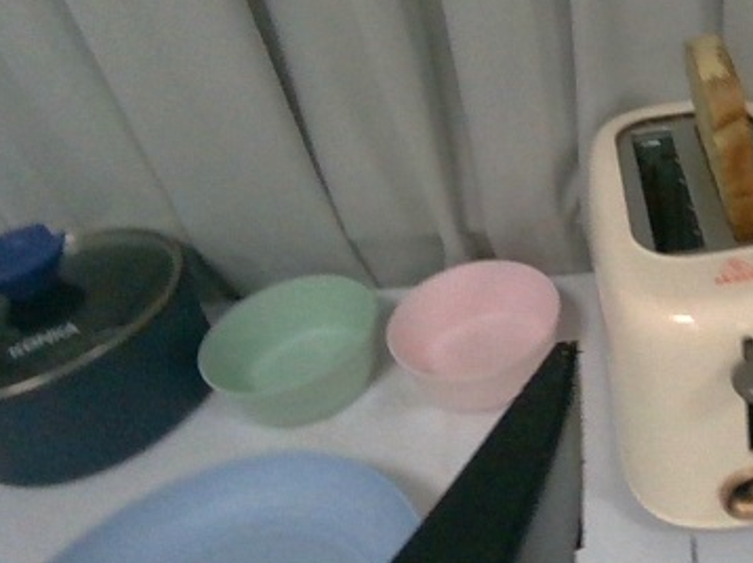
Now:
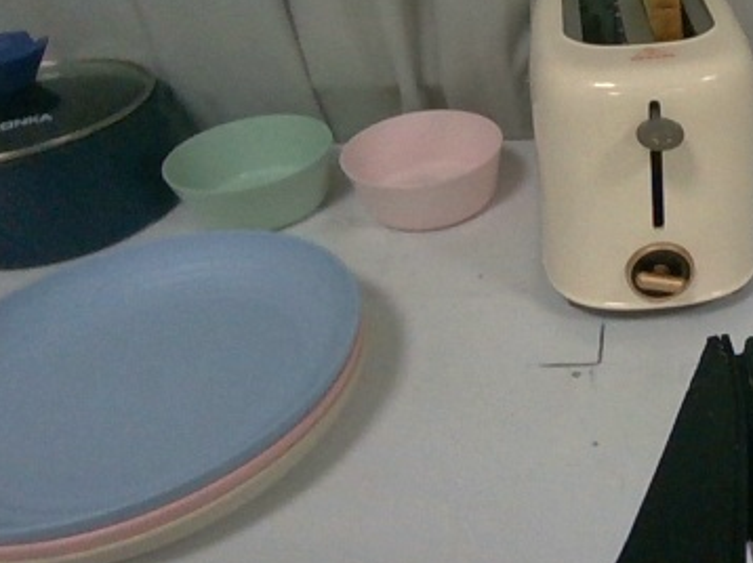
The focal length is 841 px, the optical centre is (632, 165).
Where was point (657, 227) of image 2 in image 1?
[752, 452]
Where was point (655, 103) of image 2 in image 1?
[748, 340]
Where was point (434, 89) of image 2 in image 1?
[478, 234]
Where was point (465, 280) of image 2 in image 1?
hidden
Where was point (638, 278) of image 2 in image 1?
[734, 501]
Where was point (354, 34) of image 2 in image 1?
[389, 188]
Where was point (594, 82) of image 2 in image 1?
[675, 315]
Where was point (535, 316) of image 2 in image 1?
[617, 531]
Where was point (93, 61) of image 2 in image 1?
[114, 234]
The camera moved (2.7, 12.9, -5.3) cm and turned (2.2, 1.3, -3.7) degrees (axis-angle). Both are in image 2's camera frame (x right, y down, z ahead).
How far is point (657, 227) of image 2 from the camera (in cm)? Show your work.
In image 1: (752, 452)
Lens distortion: small
With the camera's turn undone = (752, 452) rotated by (-2.2, -1.3, 3.7) degrees = (714, 494)
Parallax in y = 494 - 227 = 267 px
Pixels from centre = 494 - 165 = 329 px
Depth = (focal length × move down - pixels from centre × move ahead) / parallax = (841 × 12.9 - 329 × (-5.3)) / 267 = (10848.9 - (-1743.7)) / 267 = 12592.6 / 267 = 47.2 cm
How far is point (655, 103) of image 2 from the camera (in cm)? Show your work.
In image 1: (748, 340)
Lens distortion: small
With the camera's turn undone = (748, 340) rotated by (-2.2, -1.3, 3.7) degrees = (717, 380)
Parallax in y = 380 - 103 = 277 px
Pixels from centre = 380 - 165 = 215 px
Depth = (focal length × move down - pixels from centre × move ahead) / parallax = (841 × 12.9 - 215 × (-5.3)) / 277 = (10848.9 - (-1139.5)) / 277 = 11988.4 / 277 = 43.3 cm
